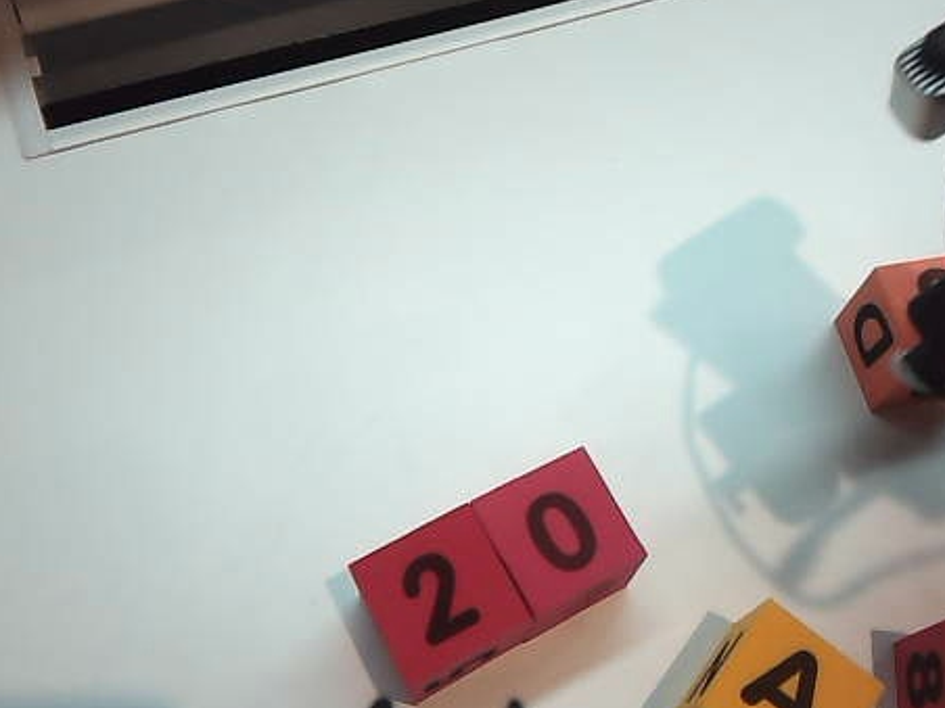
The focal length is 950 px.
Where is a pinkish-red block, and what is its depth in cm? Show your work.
Position in the image: (567, 544)
Edge pixels: (531, 473), (595, 600)
Apparent size = sqrt((595 - 531)^2 + (600 - 473)^2) = 142 px
Physical size ≈ 5.4 cm
Depth = focal length * physical size / apparent size = 950 * 5.4 / 142 = 36.1 cm
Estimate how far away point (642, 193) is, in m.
0.496
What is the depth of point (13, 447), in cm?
40.8
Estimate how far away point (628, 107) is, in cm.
52.1
